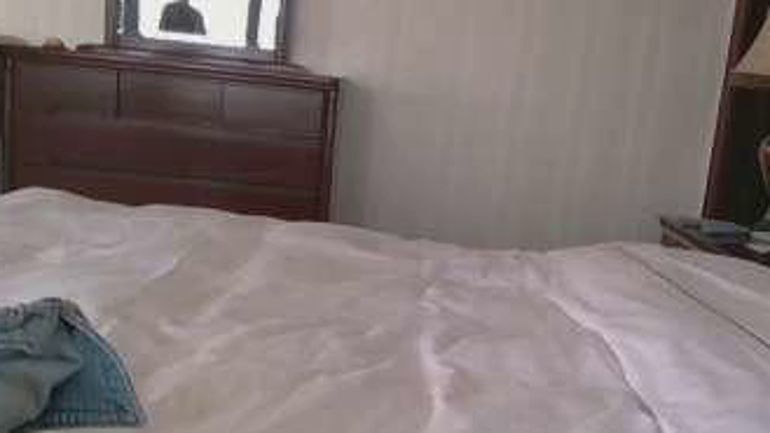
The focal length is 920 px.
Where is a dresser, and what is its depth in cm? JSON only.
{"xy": [115, 125], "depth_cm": 325.4}
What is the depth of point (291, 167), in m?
3.338
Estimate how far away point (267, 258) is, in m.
1.494
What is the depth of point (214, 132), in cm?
329.0
